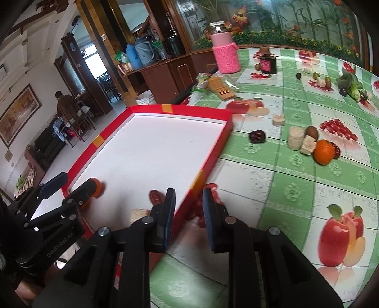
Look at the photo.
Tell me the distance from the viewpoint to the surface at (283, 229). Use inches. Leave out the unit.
4.2
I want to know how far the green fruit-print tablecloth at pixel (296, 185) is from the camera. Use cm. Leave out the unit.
13.2
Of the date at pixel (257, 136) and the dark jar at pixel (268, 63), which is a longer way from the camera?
dark jar
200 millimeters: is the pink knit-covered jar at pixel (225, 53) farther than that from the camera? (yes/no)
Yes.
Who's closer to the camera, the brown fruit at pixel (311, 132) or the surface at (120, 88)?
brown fruit at pixel (311, 132)
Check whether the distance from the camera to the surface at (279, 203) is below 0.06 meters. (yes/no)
No.
